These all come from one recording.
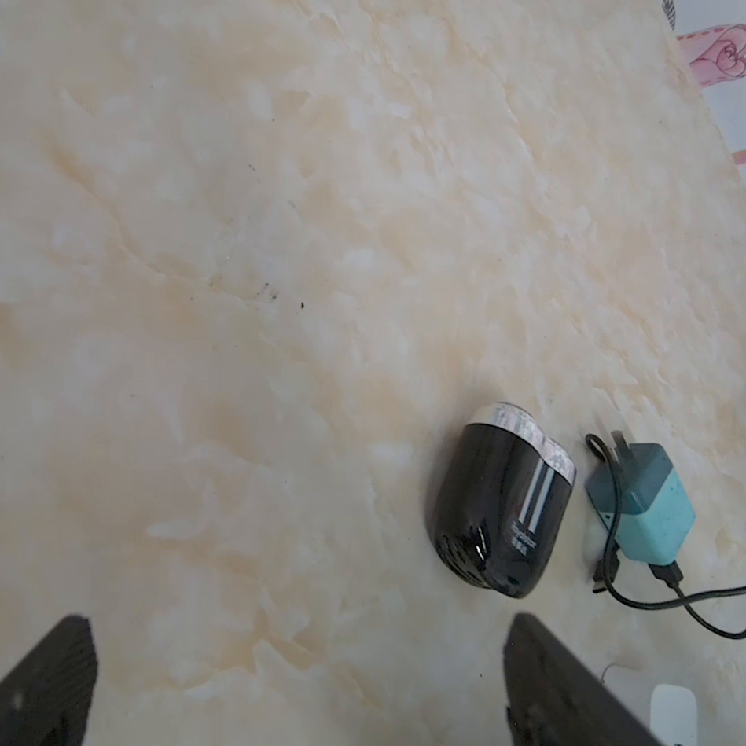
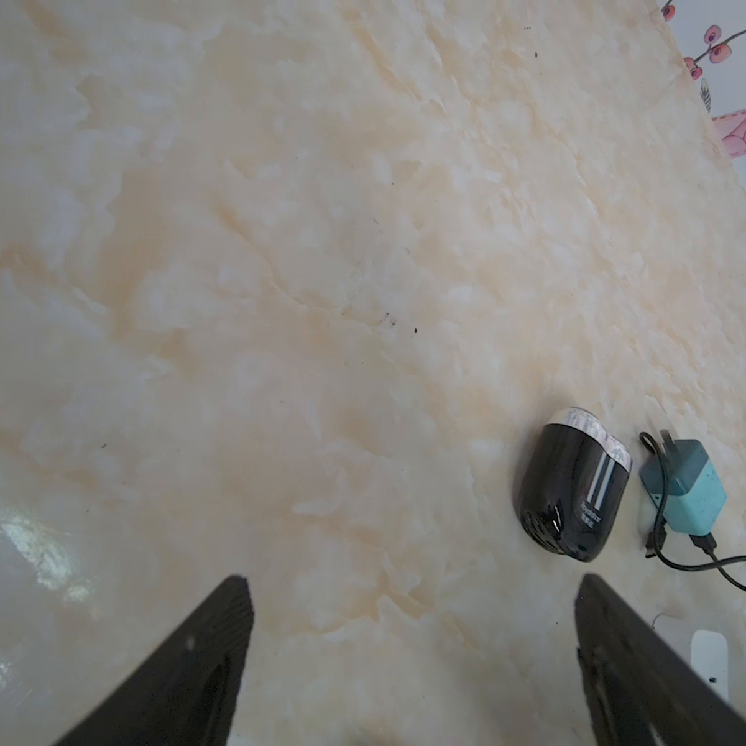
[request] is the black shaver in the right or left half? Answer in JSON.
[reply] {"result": "right"}
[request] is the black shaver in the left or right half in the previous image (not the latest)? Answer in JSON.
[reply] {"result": "right"}
